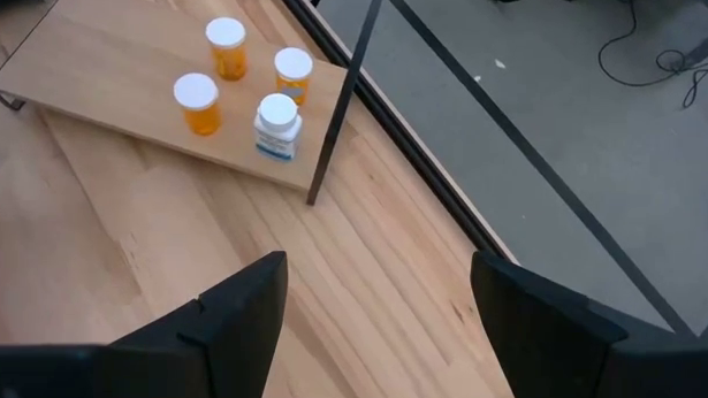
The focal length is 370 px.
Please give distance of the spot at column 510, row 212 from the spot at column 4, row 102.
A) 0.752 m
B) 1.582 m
B
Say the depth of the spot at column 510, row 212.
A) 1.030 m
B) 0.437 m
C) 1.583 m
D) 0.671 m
C
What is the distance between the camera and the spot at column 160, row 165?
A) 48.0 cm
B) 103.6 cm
A
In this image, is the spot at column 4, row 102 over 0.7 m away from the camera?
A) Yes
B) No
B
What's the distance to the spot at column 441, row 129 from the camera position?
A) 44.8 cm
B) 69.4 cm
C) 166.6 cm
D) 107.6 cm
C
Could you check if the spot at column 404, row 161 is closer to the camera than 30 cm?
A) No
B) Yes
A
